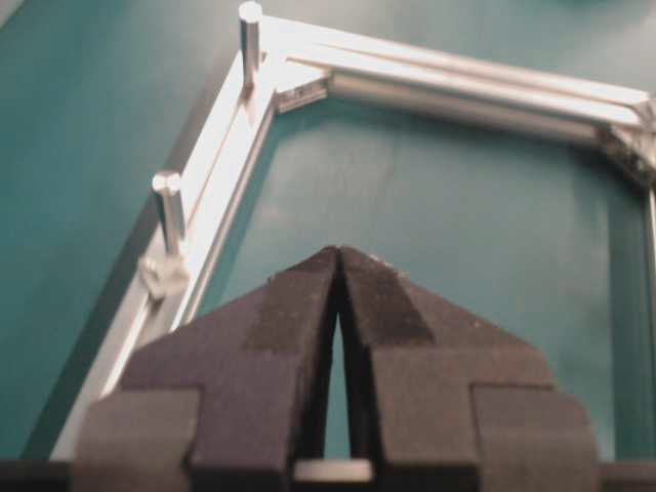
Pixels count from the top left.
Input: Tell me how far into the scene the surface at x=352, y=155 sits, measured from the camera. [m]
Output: 0.420
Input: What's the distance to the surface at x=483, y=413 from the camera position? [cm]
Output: 7.2
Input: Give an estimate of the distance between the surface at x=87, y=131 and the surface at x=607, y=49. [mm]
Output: 386
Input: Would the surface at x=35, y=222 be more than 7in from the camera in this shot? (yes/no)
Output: Yes.
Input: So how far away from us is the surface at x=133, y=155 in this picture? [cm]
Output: 40.9
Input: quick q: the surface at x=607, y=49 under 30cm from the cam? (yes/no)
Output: No.
